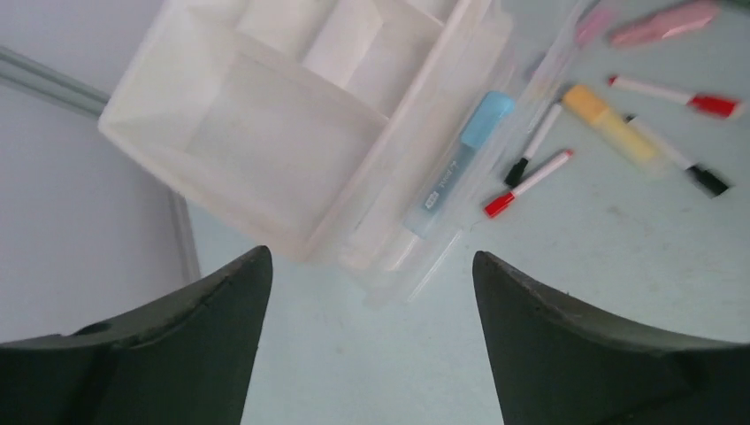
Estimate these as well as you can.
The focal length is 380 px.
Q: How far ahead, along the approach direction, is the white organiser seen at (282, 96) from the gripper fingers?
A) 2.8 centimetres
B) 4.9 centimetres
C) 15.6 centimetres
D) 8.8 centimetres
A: C
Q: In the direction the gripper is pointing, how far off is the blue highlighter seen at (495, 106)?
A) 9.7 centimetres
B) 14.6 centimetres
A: B
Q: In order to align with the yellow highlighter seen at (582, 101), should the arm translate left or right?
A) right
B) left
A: A
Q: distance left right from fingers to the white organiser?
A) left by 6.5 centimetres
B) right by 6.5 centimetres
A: A
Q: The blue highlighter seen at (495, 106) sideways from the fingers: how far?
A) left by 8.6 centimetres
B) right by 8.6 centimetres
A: B
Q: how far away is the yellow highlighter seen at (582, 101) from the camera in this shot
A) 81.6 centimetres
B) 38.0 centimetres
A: B
